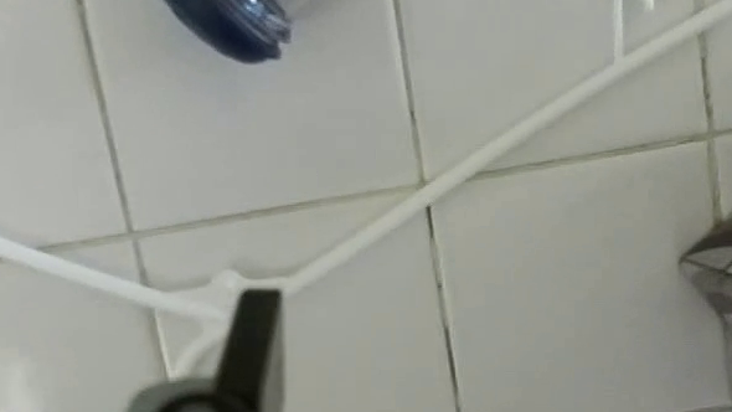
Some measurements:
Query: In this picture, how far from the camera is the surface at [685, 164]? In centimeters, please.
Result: 35 cm
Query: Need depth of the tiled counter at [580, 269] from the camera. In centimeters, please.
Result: 36 cm
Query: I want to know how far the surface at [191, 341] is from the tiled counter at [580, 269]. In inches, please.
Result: 6 in
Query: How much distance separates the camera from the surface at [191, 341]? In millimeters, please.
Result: 349 mm
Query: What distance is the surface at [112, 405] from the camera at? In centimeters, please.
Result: 35 cm
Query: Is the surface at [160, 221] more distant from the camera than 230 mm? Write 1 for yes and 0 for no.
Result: 1
